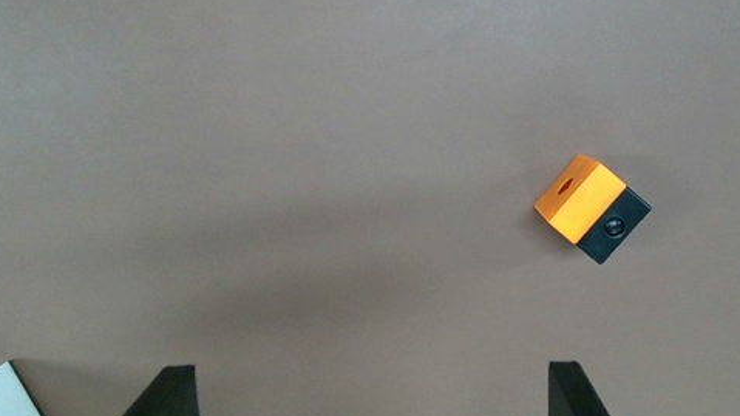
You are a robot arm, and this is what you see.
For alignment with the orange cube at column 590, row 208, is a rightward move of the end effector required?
Yep.
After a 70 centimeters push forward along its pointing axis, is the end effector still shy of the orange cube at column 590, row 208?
Nope.
